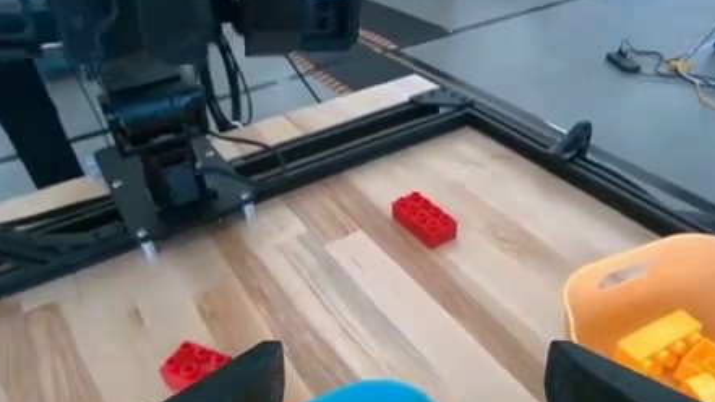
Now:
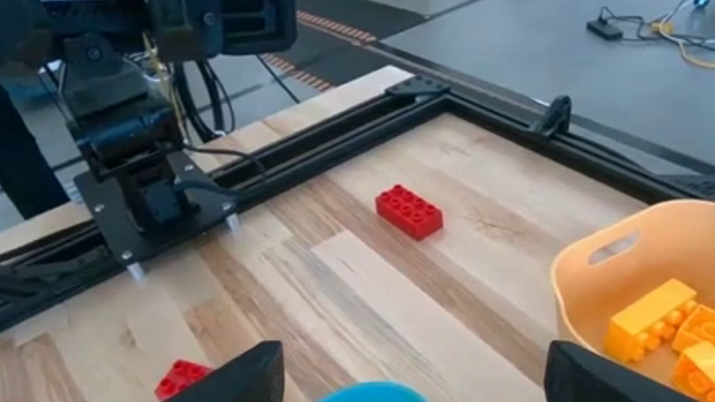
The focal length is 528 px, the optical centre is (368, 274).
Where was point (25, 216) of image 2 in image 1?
[38, 185]
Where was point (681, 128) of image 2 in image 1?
[690, 167]
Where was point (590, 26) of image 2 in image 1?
[610, 58]
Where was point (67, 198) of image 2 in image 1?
[82, 172]
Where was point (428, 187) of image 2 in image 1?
[445, 197]
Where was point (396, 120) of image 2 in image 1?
[418, 128]
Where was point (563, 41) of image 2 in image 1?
[581, 68]
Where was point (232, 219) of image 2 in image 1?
[249, 209]
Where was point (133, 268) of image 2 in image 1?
[146, 246]
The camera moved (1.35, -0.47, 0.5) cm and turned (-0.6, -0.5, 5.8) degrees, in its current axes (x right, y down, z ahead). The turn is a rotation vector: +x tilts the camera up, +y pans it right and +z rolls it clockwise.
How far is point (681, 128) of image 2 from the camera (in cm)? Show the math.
Match in image 1: (690, 167)
Lens distortion: small
Corrected for the turn = (690, 167) rotated by (0.6, 0.5, -5.8) degrees = (684, 128)
Parallax in x = 684 - 681 = 3 px, too small to triangulate
Depth: about 206.2 cm
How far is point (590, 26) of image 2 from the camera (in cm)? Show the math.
Match in image 1: (610, 58)
Lens distortion: small
Corrected for the turn = (610, 58) rotated by (0.6, 0.5, -5.8) degrees = (593, 27)
Parallax in x = 593 - 590 = 3 px, too small to triangulate
Depth: about 282.5 cm
